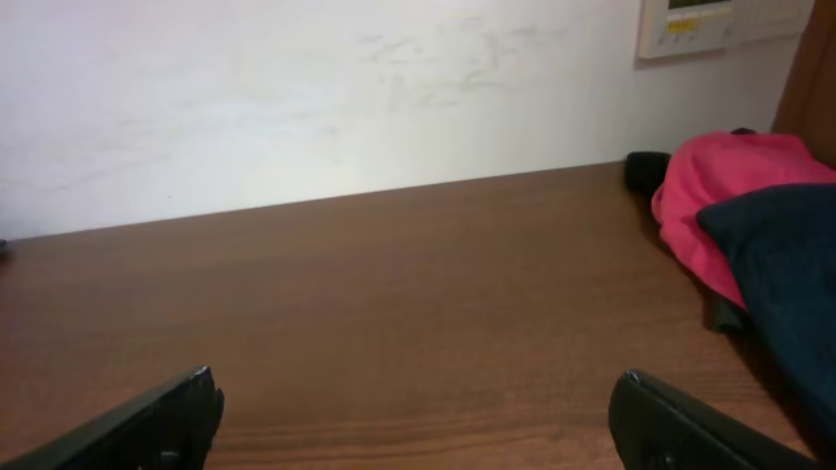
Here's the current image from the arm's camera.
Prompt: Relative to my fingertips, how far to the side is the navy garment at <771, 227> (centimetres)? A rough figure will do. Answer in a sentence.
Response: To be in line with the navy garment at <771, 227>, the fingertips should slide 29 cm to the right.

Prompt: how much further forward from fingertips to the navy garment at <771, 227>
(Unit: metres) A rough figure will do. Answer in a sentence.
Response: In the gripper's forward direction, the gap from the tips to the navy garment at <771, 227> measures 0.24 m.

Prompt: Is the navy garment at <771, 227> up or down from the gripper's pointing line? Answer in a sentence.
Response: For pointing at the navy garment at <771, 227>, the required vertical shift in the tool frame is down.

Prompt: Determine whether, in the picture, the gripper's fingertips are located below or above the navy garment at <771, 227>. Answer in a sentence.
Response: In the picture, the gripper's fingertips are below the navy garment at <771, 227>.

